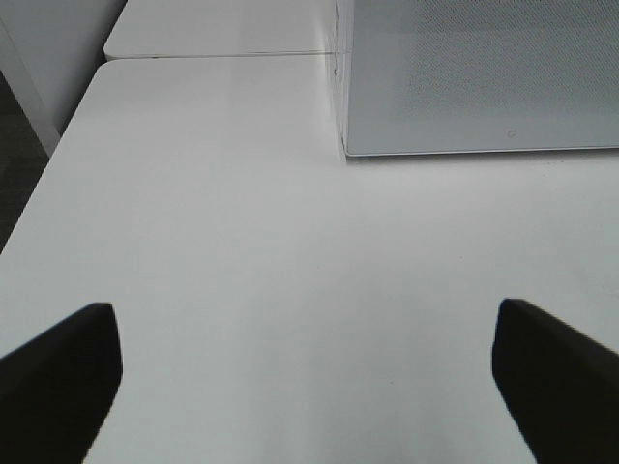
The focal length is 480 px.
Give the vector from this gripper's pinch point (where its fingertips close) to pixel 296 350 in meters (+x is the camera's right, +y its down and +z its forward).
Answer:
(-0.008, 0.068, 0.222)

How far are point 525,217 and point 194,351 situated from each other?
0.292 meters

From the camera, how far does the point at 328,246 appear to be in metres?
0.405

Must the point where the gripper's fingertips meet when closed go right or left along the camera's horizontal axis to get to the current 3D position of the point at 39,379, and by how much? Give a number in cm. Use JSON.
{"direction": "left", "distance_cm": 4.8}

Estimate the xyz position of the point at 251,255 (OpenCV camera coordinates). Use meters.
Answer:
(-0.047, 0.038, 0.402)

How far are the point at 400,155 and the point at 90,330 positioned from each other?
15.56 inches

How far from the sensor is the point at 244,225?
425 mm

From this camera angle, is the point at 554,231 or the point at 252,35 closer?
the point at 554,231

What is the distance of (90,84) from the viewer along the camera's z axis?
1.933 feet

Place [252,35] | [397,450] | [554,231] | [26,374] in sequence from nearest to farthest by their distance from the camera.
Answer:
1. [26,374]
2. [397,450]
3. [554,231]
4. [252,35]

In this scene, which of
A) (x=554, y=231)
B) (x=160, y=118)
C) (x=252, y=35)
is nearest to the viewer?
(x=554, y=231)

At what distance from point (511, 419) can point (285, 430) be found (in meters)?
0.142

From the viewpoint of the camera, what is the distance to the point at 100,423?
110 millimetres

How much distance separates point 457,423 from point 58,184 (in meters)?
0.410

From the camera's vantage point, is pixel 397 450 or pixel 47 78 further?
pixel 47 78

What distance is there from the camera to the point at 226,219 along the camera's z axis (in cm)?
43.0

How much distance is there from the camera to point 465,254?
0.388 m

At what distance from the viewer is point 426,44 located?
1.198ft

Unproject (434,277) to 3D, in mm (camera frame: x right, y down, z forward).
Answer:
(100, 53, 378)

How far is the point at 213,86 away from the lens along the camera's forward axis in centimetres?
57.3

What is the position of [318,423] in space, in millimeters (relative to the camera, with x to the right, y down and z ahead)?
(7, 136, 307)

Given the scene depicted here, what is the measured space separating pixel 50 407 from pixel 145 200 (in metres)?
0.378

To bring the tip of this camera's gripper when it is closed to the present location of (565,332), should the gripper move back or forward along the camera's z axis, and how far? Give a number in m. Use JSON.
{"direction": "back", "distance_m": 0.021}

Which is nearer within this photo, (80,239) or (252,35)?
(80,239)

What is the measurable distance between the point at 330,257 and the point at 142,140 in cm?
25.3

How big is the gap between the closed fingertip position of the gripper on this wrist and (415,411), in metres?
0.224

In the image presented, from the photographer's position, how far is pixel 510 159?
0.458m
